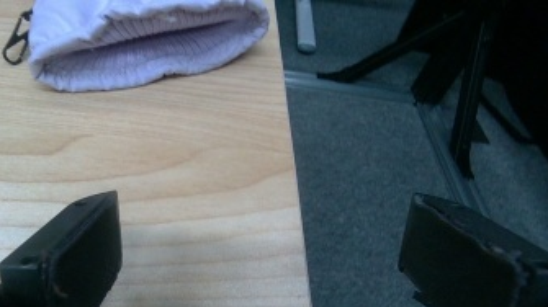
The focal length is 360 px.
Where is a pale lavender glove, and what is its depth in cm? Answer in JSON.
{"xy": [108, 44], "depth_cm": 16.5}
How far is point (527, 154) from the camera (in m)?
1.145
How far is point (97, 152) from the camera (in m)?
0.147
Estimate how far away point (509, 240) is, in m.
0.068
